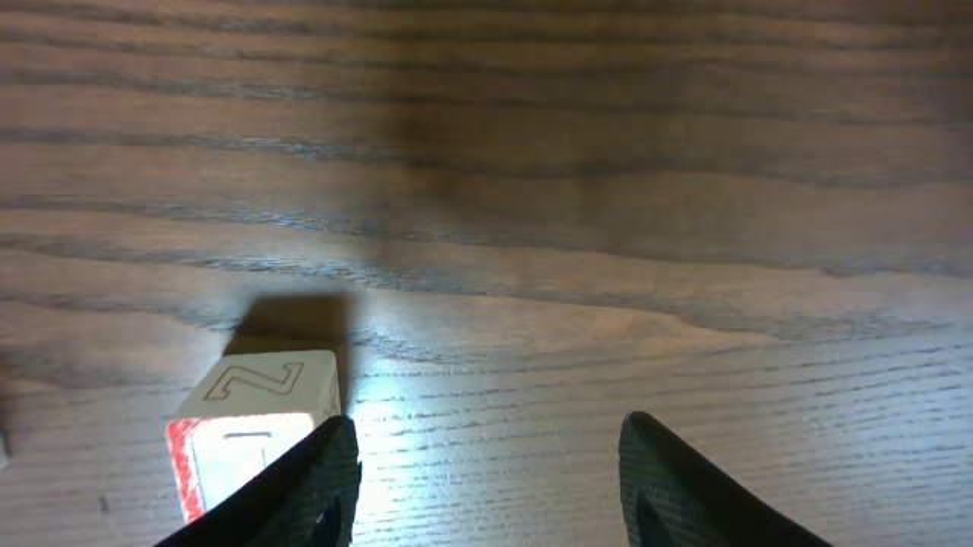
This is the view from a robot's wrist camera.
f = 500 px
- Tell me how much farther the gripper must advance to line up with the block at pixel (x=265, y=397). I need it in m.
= 0.017
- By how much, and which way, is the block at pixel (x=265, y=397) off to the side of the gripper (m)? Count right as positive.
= -0.049
